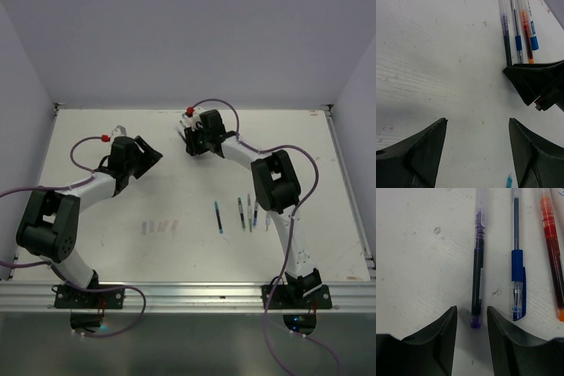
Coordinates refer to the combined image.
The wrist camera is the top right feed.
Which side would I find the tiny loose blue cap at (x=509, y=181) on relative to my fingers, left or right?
Hmm, right.
